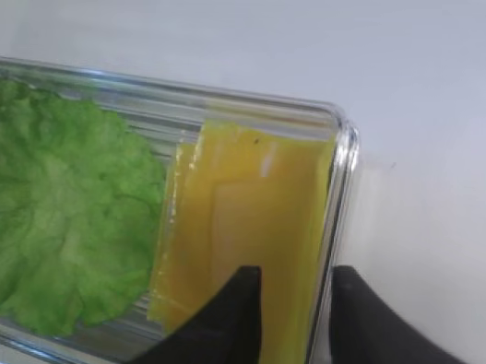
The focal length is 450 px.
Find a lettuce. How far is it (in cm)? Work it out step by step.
Position in the image: (82, 180)
Edges: (82, 100), (82, 321)
Apparent span = 321 - 100 = 221 px
Real span ~ 10.9 cm
Depth = focal length * real span / apparent span = 450 * 10.9 / 221 = 22.2 cm
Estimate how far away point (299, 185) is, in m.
0.17
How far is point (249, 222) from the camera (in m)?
0.18
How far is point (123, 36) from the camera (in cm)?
26.2
